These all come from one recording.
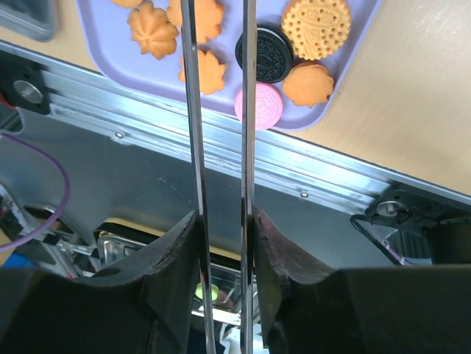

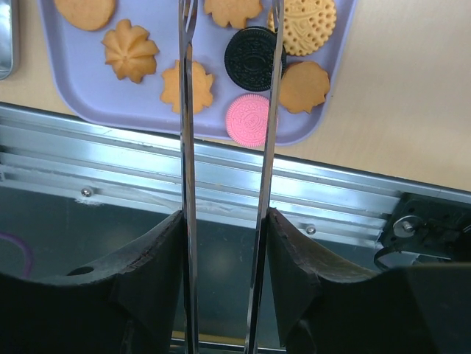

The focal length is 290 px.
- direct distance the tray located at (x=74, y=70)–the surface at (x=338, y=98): 21.9 cm
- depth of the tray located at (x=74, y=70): 23.5 cm
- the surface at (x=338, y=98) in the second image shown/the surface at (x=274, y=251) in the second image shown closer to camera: the surface at (x=274, y=251) in the second image shown
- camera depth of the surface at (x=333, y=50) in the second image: 21.9 cm
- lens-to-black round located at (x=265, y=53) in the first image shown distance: 21.6 cm
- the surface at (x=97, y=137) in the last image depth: 27.0 cm
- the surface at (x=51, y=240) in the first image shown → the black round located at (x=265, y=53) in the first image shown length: 74.2 cm
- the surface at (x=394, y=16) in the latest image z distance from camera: 21.2 cm
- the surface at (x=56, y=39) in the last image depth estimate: 22.0 cm
